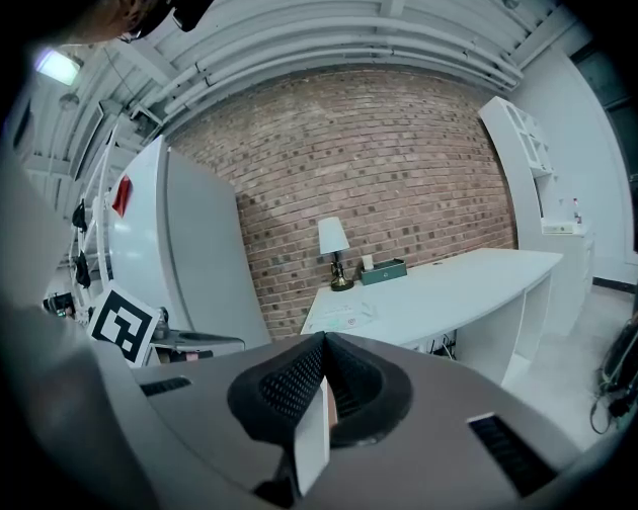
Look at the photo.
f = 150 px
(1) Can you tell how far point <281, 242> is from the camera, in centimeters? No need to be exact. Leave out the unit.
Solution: 96
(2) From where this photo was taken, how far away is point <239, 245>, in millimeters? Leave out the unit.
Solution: 862
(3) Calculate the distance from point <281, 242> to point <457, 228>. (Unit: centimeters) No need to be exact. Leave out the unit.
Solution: 124
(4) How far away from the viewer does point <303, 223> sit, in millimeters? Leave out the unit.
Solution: 943
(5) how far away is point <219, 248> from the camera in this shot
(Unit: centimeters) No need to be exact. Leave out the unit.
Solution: 67
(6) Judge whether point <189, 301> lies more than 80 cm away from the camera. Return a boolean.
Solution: False
